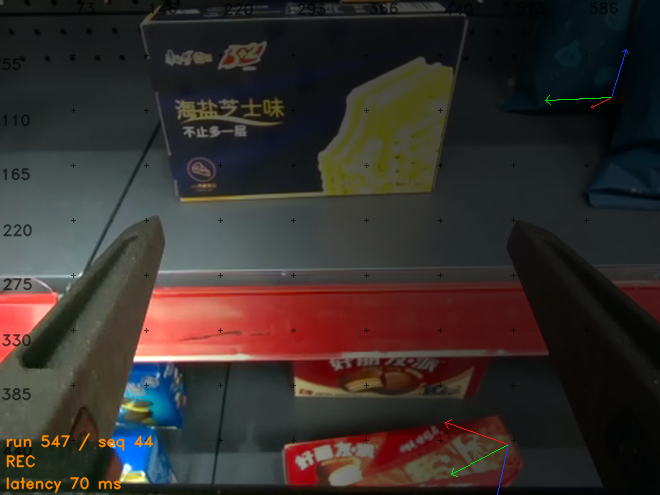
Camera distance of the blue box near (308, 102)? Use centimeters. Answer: approx. 28.2 centimetres
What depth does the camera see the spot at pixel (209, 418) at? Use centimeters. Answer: approx. 65.6 centimetres
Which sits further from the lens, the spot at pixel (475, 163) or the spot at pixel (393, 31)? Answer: the spot at pixel (475, 163)
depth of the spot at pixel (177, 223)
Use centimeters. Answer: approx. 28.6 centimetres
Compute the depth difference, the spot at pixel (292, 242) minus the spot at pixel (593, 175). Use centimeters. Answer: approx. -6.1 centimetres
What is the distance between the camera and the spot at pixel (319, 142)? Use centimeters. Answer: approx. 30.0 centimetres
